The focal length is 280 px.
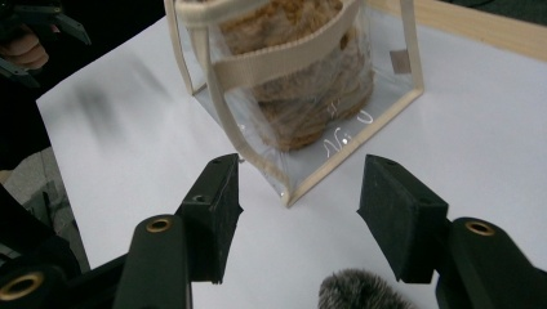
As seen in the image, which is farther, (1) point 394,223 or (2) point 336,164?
(2) point 336,164

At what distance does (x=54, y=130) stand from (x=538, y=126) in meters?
0.64

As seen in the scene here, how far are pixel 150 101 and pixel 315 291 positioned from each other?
37.1 cm

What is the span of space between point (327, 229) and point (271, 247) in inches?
2.12

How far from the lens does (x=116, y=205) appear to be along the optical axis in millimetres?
338

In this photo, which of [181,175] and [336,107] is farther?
[181,175]

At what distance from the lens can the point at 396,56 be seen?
13.94 inches

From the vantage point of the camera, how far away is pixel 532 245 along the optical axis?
0.21 metres

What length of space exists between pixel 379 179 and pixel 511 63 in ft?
1.09

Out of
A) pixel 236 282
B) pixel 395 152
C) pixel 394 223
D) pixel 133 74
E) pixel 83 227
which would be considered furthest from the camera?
pixel 133 74

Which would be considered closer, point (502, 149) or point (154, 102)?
point (502, 149)

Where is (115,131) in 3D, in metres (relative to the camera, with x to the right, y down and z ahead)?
(-0.239, -0.034, 0.422)

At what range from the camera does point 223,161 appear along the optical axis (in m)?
0.10

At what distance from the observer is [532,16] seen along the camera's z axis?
126.6cm

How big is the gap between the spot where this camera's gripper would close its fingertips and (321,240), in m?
0.16

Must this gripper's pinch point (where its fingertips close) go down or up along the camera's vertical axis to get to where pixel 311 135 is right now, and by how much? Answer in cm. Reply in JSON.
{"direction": "up", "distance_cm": 2.7}

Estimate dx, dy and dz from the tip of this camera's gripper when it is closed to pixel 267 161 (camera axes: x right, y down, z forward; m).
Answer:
(-0.014, 0.000, 0.137)

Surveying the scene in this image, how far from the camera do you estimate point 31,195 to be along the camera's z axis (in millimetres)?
1406

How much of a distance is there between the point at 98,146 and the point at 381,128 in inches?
15.38

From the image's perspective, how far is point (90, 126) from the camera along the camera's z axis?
0.44 meters

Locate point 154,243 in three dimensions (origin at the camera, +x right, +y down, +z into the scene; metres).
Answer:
(-0.026, 0.019, 0.060)

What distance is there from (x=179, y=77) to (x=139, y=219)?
0.802ft

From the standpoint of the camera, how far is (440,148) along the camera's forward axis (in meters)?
0.27

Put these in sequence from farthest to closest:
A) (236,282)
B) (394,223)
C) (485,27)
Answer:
1. (485,27)
2. (236,282)
3. (394,223)

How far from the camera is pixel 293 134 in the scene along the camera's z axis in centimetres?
29.6

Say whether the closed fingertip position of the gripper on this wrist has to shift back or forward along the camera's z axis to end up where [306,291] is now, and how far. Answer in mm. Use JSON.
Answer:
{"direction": "forward", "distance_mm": 119}

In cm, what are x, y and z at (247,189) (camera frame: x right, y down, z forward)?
(-2.8, 3.8, 30.2)
